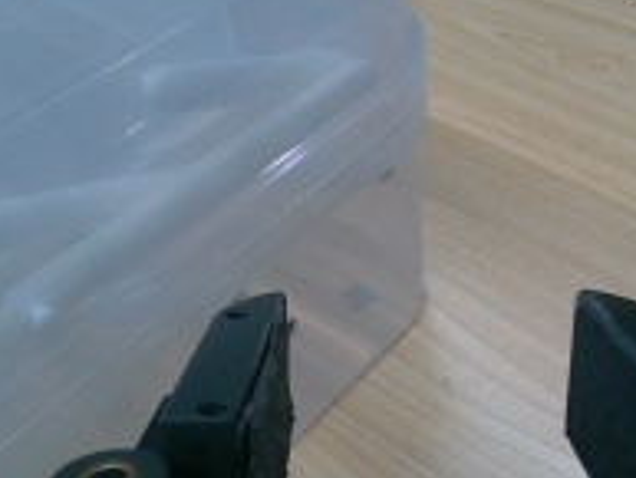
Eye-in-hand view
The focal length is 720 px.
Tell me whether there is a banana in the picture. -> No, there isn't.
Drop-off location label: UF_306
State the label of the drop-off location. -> The drop-off location label is UF_306.
How far away does the box seen at (37, 149) sit from the point where this was shot? Roughly is fine. -> The depth is 14 cm.
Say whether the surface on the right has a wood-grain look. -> Yes, it does.
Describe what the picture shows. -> A translucent plastic container sits on a light wood-grain surface, with two dark gripper fingers in the foreground.
